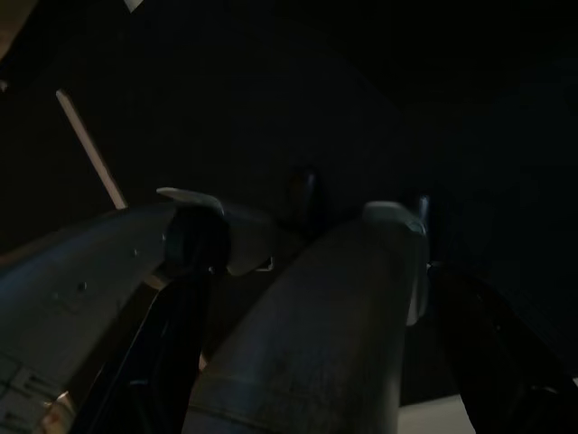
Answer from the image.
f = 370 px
(1) Tell me the distance between the camera and point (314, 392). Answer in a sentence.
Solution: Its depth is about 111 mm.
(2) At what distance from the camera does point (449, 240) appear? Answer in a sentence.
Solution: It's 575 mm away.
(3) How far does the camera sit from point (507, 349)? Tell me briefly.
Solution: Looks like 71 mm.
(4) I want to know how far point (281, 206) is from point (60, 63). Tell me briefly.
Solution: About 662 mm apart.
(5) What distance separates point (486, 142) from the camera? Answer in a sentence.
Solution: Its depth is about 547 mm.
(6) Which is more close to camera, point (60, 63) or point (320, 301)? Answer in a sentence.
Solution: Point (320, 301) is closer to the camera.
(7) In this picture, how far from the camera is point (281, 206)? Answer in a sentence.
Solution: Point (281, 206) sits about 694 mm away.
